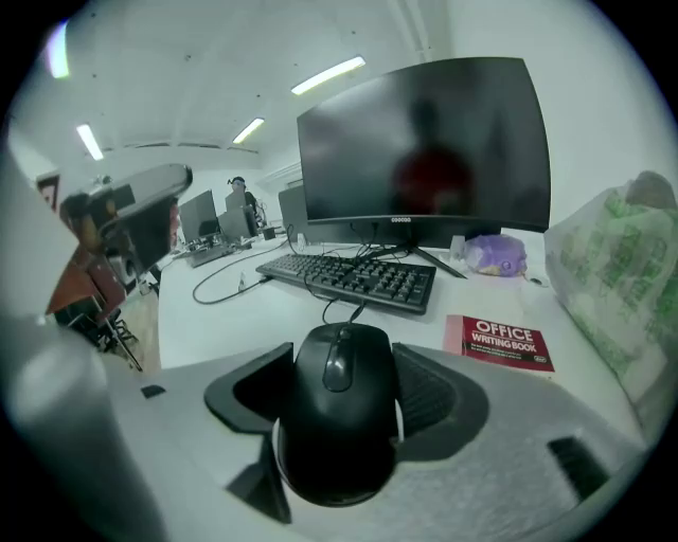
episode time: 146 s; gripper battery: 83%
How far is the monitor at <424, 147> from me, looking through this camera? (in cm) 26.6 cm
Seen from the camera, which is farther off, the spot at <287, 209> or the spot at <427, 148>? The spot at <287, 209>
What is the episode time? 146 s
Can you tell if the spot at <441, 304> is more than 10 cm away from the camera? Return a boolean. True
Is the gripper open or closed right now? The gripper is partly open, with its fingers on either side of a black mouse.
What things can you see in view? Monitors, a keyboard, a mouse, a red book, plastic bags, a desk, ceiling lights and a person
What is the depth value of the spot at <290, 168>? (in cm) 425.3 cm
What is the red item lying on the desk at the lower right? It is a book labelled "Office Writing Book".
